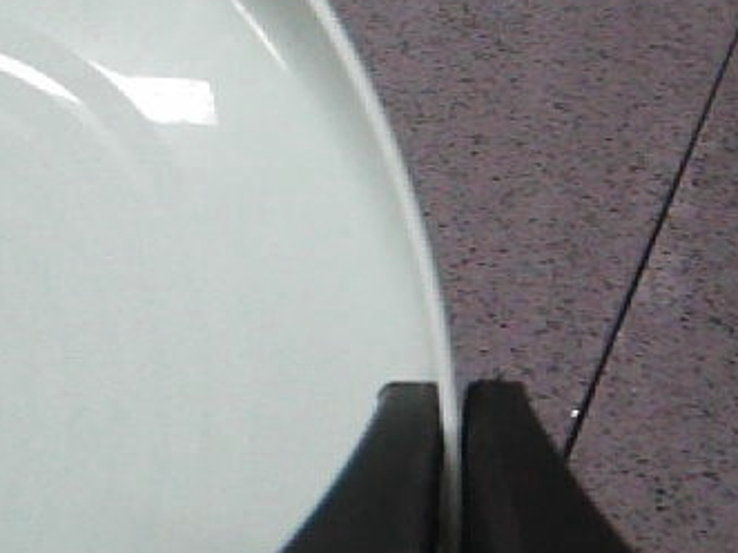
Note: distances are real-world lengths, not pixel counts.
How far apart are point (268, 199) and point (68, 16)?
0.039m

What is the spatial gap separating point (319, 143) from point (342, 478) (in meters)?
0.061

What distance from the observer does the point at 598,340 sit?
37.1cm

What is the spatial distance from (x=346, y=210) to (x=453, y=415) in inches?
1.75

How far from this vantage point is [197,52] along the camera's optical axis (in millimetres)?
151

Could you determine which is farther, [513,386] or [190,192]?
[190,192]

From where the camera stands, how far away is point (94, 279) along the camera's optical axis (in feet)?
0.507

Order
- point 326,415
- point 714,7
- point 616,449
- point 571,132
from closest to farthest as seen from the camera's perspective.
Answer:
point 326,415 → point 616,449 → point 571,132 → point 714,7

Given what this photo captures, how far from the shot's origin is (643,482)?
0.336 meters

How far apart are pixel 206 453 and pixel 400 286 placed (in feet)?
0.112

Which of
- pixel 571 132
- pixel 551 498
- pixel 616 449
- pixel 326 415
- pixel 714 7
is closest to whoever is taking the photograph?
pixel 551 498

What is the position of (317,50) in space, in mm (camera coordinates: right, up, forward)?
(-7, 30, 144)

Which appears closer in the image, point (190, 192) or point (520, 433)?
point (520, 433)

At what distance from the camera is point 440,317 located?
0.130 meters

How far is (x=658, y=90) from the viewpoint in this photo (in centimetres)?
45.0

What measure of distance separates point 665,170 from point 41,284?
0.310m

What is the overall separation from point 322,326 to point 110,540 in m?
0.040

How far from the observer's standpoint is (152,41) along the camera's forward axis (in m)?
0.153

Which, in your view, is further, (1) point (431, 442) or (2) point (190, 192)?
(2) point (190, 192)

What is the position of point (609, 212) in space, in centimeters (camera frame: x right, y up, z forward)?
(9.0, 2.4, 40.8)

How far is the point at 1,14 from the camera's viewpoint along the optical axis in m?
0.158

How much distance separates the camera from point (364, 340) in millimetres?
143

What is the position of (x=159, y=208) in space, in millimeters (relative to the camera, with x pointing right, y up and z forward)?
(-28, 9, 152)
